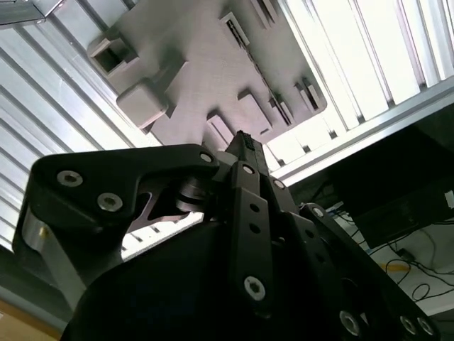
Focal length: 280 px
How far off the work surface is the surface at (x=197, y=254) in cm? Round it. 29 cm
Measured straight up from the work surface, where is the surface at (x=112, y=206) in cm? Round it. 29 cm
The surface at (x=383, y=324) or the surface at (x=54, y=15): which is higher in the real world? the surface at (x=383, y=324)
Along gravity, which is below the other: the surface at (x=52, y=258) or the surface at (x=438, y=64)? the surface at (x=438, y=64)
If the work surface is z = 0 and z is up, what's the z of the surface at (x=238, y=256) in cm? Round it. 30 cm
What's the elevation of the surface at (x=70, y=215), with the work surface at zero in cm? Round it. 29 cm
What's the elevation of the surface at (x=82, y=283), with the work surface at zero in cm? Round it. 30 cm
